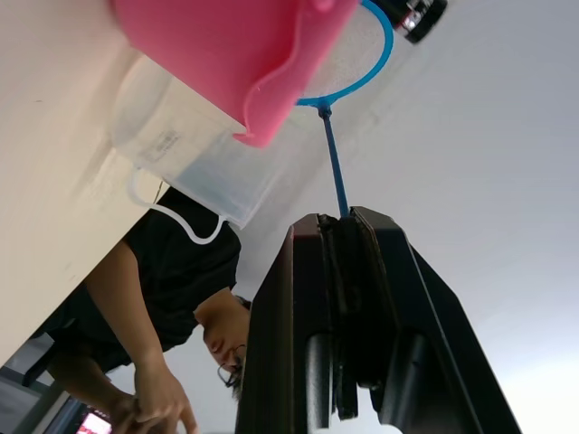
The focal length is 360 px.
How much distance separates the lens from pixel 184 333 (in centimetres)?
94.7

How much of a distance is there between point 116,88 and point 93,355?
88.0 cm

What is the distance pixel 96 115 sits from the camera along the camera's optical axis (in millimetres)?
211

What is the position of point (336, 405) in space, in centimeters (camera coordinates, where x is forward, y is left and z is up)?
(6.7, -0.9, -3.6)

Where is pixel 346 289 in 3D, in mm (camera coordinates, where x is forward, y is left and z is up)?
(68, -11, -14)

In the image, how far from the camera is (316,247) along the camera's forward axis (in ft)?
0.231

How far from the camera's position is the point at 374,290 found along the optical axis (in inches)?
2.49

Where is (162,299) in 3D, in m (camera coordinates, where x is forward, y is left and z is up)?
(0.898, 0.325, -0.217)

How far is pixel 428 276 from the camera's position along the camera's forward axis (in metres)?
0.067

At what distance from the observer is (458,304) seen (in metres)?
0.064

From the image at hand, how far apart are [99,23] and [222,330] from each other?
33.46 inches

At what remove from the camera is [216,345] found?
2.990 ft

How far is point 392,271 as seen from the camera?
2.49 inches

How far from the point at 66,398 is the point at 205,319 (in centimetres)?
37.5

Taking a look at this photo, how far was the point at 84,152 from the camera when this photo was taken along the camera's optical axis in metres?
0.229

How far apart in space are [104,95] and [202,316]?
821 millimetres

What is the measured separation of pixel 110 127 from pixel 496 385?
25.0 centimetres
